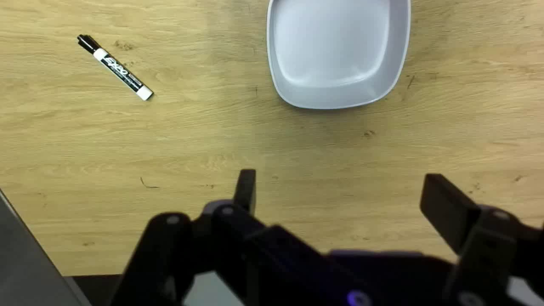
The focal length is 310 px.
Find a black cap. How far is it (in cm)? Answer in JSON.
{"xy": [88, 43], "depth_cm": 44.8}
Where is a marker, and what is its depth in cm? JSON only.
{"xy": [115, 68], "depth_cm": 46.8}
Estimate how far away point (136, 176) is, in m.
0.586
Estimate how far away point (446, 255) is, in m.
0.706
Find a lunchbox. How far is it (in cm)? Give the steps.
Pixel: (335, 47)
Edge pixels: (267, 54), (405, 54)
Size in pixels = 405 - 267 = 138 px
Physical size ≈ 18.4 cm
Depth = focal length · physical size / size in pixels = 310 · 18.4 / 138 = 41.3 cm
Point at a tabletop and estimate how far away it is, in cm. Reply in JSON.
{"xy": [191, 140], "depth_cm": 54.3}
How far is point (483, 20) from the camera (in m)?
0.435
